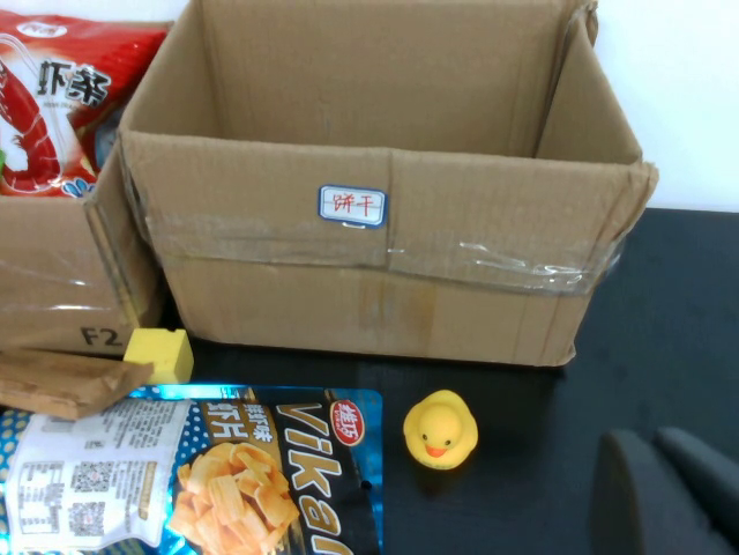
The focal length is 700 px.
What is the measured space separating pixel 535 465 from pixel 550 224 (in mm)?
164

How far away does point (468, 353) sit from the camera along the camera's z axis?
1.641 ft

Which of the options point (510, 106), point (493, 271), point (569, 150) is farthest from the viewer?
point (510, 106)

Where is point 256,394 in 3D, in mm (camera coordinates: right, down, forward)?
(-74, 68, 469)

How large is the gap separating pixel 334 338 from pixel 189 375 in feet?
0.34

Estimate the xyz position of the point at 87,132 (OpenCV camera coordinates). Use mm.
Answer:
(-203, -117, 513)

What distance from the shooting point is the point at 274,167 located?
37.8 cm

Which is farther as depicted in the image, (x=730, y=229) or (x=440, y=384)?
(x=730, y=229)

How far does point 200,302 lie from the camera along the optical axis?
480 millimetres

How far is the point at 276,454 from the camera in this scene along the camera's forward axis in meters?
0.42

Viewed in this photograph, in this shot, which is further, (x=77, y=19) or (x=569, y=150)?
(x=77, y=19)

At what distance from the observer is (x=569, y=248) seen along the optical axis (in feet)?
1.31

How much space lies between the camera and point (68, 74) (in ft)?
1.65

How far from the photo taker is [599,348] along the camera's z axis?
1.711ft

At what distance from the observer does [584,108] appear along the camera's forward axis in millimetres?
461

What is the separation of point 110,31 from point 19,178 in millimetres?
149

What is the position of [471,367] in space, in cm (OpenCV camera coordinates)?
(7.6, 5.3, 50.7)

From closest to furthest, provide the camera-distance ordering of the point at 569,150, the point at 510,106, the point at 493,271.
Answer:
the point at 493,271, the point at 569,150, the point at 510,106

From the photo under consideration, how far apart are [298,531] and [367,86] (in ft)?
1.12

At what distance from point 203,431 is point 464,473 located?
0.17 metres

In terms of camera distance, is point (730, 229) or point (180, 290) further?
point (730, 229)

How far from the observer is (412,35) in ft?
1.72

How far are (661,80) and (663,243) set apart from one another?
134 mm
